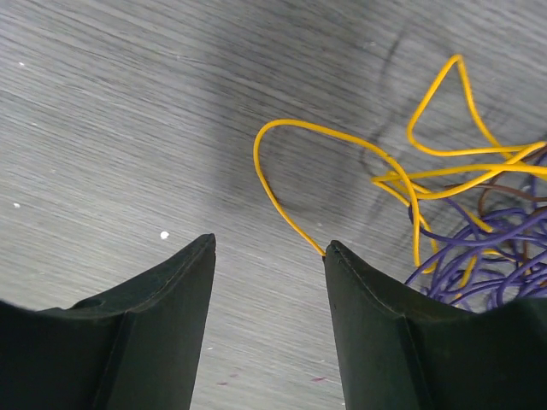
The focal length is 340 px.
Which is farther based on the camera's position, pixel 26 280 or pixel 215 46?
pixel 26 280

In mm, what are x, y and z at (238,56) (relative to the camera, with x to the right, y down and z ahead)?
(-14, -56, 126)

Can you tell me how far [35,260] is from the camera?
0.648ft

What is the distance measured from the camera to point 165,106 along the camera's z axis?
0.458ft

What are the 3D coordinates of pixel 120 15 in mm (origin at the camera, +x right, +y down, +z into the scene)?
(-57, -70, 123)

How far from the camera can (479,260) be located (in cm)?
15.9

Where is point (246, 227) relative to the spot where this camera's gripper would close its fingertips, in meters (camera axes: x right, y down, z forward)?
(-0.011, -0.006, 0.020)

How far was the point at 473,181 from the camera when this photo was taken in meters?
0.133

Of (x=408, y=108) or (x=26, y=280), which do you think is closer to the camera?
(x=408, y=108)

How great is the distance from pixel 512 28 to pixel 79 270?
0.776 ft

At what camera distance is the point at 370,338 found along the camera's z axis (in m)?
0.078

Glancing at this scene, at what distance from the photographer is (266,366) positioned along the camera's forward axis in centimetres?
23.2

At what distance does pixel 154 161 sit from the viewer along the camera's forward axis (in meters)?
0.154

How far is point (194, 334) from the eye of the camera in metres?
0.113

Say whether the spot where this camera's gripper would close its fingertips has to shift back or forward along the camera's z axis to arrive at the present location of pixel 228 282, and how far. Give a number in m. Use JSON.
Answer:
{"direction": "forward", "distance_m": 0.042}

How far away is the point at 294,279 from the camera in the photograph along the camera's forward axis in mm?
185

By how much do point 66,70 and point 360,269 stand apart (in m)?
0.138

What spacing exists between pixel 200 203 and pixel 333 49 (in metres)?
0.091

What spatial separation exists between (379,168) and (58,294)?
0.208 m

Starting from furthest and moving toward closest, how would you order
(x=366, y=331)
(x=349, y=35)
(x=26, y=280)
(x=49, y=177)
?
(x=26, y=280)
(x=49, y=177)
(x=349, y=35)
(x=366, y=331)

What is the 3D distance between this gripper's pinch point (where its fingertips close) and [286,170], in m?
0.034

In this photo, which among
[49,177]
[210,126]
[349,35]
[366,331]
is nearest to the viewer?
[366,331]

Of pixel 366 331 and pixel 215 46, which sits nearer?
pixel 366 331

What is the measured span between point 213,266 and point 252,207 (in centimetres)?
3.4

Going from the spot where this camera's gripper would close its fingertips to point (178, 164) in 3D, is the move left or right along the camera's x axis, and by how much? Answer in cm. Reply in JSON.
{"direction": "left", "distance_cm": 4.2}

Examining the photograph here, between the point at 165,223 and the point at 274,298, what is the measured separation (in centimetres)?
7.5

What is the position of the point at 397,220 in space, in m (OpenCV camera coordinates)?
(0.058, 0.008, 0.158)
